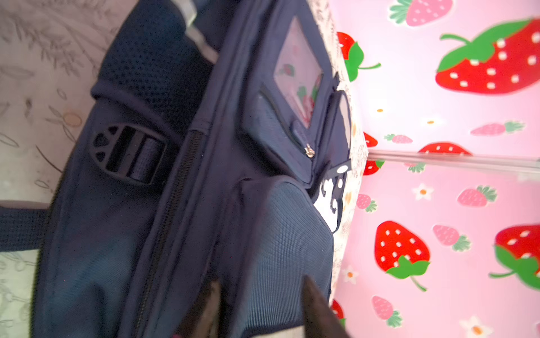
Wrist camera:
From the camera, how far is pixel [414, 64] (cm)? about 44.3cm
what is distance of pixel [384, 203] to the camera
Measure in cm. about 76.7cm
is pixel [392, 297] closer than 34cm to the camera no
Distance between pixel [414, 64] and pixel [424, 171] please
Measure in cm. about 45.4cm
